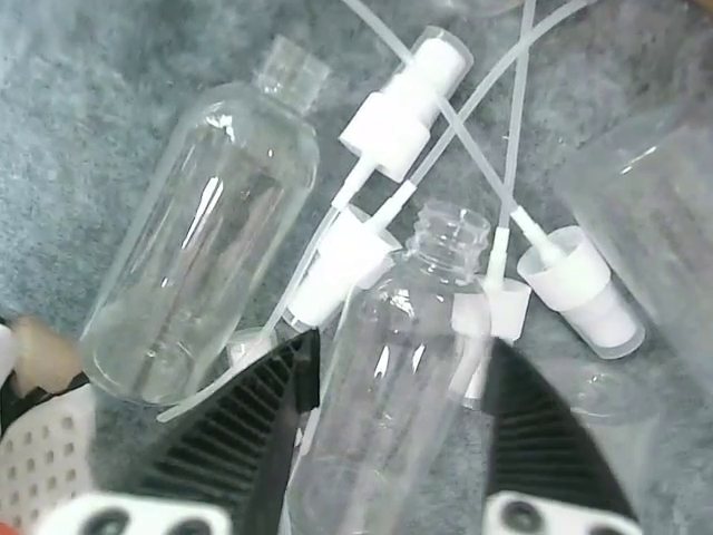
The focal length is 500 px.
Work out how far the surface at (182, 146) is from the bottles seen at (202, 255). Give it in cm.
~3.6cm.
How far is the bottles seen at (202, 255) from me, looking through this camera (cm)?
~16.7cm.
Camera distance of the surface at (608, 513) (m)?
~0.079m.
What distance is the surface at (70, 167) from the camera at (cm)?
~17.4cm.
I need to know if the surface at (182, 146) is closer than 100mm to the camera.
No.
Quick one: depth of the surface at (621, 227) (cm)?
~16.9cm.
